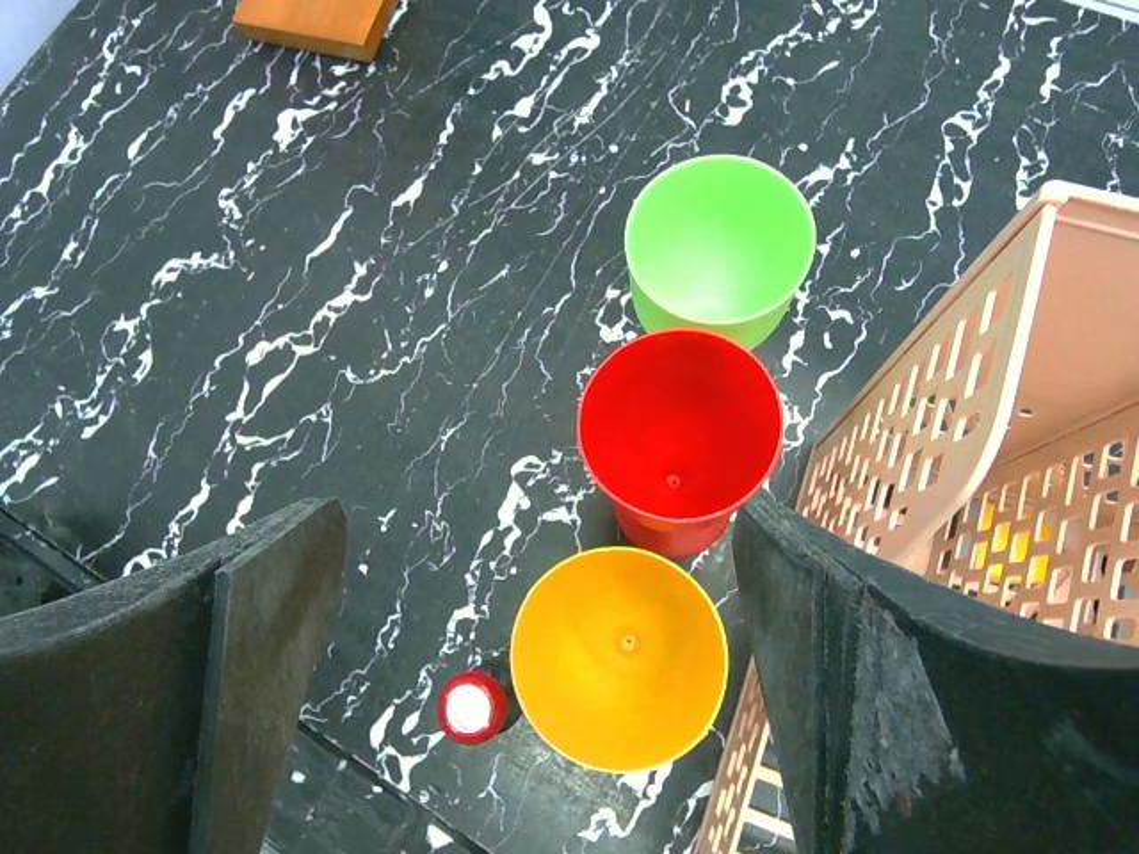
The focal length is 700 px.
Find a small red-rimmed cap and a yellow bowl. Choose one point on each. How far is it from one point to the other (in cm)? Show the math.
Small red-rimmed cap: pixel (472, 707), depth ~ 34.9 cm
Yellow bowl: pixel (618, 644), depth ~ 37.1 cm
Offset across the image ~ 7.8 cm
Depth offset = 37.1 - 34.9 = 2.2 cm
Distance = sqrt(offset across the image**2 + depth offset**2) = sqrt(7.8**2 + 2.2**2) = 8.1 cm
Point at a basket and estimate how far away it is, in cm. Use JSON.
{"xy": [979, 467], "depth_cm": 16.9}
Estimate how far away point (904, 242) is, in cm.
47.1
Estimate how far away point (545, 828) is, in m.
0.400
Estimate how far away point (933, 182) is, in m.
0.480
